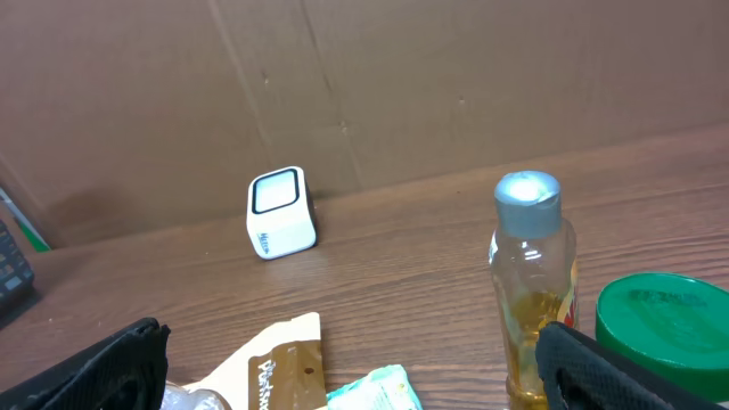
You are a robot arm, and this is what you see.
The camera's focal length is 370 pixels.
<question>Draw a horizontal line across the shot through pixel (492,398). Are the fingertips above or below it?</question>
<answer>above</answer>
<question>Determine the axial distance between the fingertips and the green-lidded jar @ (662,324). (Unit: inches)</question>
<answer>3 inches</answer>
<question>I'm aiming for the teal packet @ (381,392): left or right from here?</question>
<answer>right</answer>
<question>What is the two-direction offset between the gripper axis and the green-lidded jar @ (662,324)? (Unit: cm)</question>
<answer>right by 15 centimetres / down by 6 centimetres</answer>
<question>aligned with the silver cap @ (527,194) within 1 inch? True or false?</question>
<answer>false</answer>
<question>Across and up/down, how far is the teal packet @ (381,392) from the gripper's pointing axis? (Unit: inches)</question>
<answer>right by 1 inch / down by 6 inches</answer>
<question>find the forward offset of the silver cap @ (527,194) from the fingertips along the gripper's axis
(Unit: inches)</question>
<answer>4 inches</answer>
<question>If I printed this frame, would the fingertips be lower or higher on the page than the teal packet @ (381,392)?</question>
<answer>higher</answer>
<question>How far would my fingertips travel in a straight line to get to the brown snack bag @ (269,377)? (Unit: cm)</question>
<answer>23 centimetres</answer>
